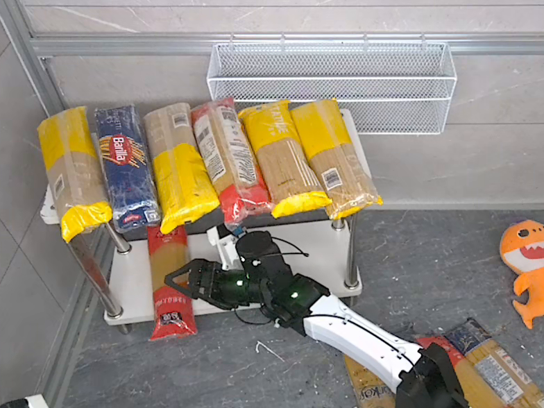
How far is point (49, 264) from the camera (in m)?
0.98
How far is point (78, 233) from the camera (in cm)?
69.4
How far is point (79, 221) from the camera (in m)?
0.70
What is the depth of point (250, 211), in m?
0.72
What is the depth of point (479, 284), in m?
1.09
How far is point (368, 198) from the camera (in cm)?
72.1
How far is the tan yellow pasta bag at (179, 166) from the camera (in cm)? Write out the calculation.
Real size ≈ 8.4 cm
Edge pixels: (152, 172), (206, 160)
Size in the image = √((206 − 152)² + (172 − 160)²) = 55 px
Focal length ≈ 510 px
Distance = focal length × real size / size in the image = 510 × 8.4 / 55 = 77.9 cm
